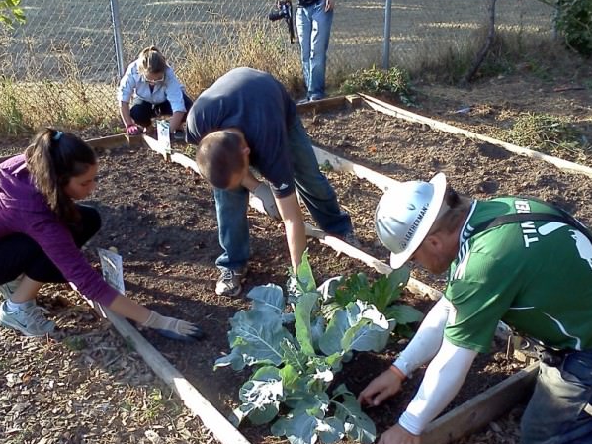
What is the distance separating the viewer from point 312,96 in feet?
24.3

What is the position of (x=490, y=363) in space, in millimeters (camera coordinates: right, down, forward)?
(953, 692, 3235)

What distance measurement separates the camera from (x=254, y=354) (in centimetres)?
298

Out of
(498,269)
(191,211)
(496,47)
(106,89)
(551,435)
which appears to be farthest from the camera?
(496,47)

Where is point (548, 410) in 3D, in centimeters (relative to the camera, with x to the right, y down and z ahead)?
(101, 76, 265)

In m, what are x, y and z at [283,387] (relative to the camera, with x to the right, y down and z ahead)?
(-0.05, 0.70, 2.78)

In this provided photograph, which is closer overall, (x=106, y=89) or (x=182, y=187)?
(x=182, y=187)

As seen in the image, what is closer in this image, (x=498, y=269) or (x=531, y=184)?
(x=498, y=269)

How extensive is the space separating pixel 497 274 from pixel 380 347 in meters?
0.93

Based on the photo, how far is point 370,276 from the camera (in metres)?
3.97

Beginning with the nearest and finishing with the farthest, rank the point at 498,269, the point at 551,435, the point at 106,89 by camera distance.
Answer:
the point at 498,269 < the point at 551,435 < the point at 106,89

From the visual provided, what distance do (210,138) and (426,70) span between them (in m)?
6.34

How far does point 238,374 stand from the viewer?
3262 mm

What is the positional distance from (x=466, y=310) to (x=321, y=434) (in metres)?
0.86

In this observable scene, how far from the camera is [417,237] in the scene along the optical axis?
2.25 m

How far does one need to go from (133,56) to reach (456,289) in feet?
28.5

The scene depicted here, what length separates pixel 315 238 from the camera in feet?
14.4

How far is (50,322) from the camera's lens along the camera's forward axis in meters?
3.61

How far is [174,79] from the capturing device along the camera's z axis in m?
6.18

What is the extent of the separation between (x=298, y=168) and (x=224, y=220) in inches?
24.2

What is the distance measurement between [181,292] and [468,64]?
620 centimetres

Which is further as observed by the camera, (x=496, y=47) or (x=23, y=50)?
(x=23, y=50)

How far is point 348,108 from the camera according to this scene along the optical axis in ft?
23.4
